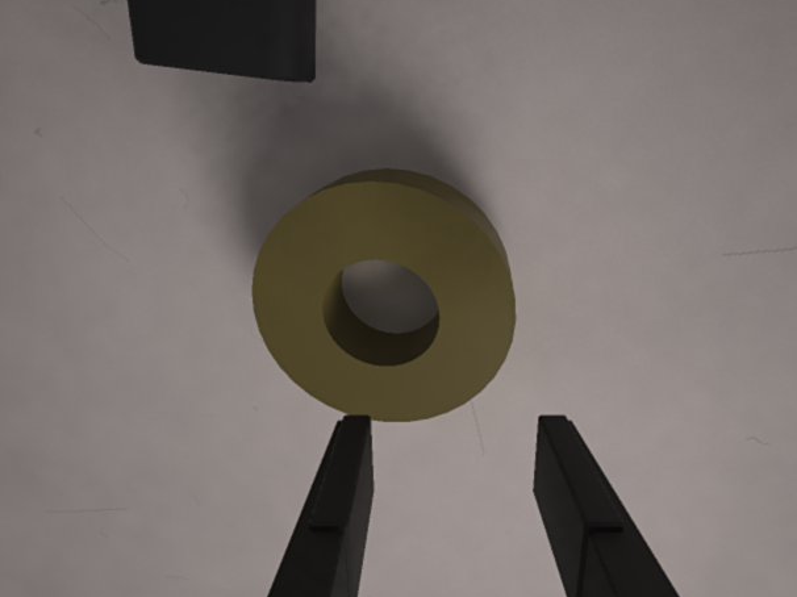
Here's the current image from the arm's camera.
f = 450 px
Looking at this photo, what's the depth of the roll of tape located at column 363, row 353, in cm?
13.2
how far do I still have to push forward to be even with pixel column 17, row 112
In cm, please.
5.7
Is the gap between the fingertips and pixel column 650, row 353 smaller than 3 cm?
Nope
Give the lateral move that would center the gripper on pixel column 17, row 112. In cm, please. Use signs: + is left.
12.4
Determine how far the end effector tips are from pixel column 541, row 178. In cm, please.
7.3
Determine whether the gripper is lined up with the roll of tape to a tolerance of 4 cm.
Yep
